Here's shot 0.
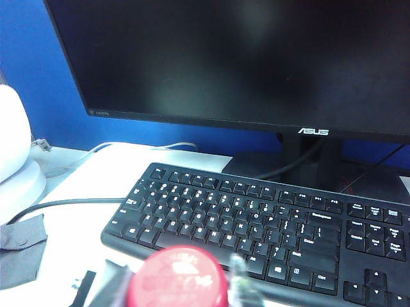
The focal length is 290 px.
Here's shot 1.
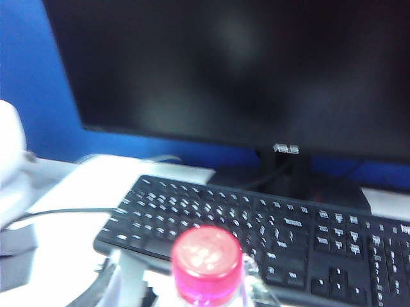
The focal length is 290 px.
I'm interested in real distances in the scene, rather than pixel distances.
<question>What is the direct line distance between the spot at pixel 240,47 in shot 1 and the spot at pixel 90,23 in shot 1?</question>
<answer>Taking depth into account, the spot at pixel 240,47 in shot 1 and the spot at pixel 90,23 in shot 1 are 183 mm apart.</answer>
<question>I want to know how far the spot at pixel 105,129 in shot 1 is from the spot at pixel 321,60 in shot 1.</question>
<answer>The estimated distance from the spot at pixel 321,60 in shot 1 to the spot at pixel 105,129 in shot 1 is 306 mm.</answer>
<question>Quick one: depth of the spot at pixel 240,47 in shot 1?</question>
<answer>The spot at pixel 240,47 in shot 1 is at a depth of 317 mm.</answer>
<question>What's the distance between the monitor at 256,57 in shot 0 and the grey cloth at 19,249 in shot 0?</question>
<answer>The direct distance between the monitor at 256,57 in shot 0 and the grey cloth at 19,249 in shot 0 works out to 380 mm.</answer>
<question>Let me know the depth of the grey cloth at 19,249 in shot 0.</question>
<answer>From where the picture was taken, the grey cloth at 19,249 in shot 0 is about 381 mm away.</answer>
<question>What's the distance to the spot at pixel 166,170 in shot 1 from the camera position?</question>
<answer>The spot at pixel 166,170 in shot 1 lies at roughly 574 mm from the camera.</answer>
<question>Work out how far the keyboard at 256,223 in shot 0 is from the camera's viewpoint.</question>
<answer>The keyboard at 256,223 in shot 0 lies at roughly 359 mm from the camera.</answer>
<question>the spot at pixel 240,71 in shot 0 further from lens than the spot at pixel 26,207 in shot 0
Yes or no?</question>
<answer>No.</answer>
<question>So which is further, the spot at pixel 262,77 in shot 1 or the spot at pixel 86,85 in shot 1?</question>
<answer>Between the spot at pixel 262,77 in shot 1 and the spot at pixel 86,85 in shot 1, the more distant from the lens is the spot at pixel 86,85 in shot 1.</answer>
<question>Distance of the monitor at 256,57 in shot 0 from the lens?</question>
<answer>Relative to the camera, the monitor at 256,57 in shot 0 sits at a depth of 290 mm.</answer>
